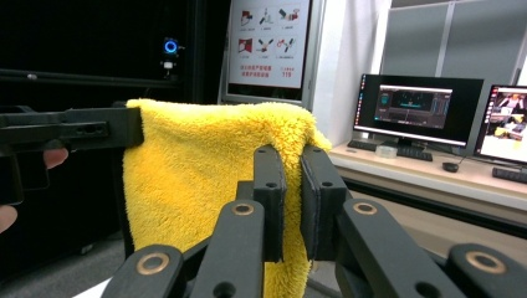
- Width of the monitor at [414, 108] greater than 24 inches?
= no
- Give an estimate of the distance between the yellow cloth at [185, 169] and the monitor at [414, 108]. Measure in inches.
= 65.9
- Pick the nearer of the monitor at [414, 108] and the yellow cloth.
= yellow cloth
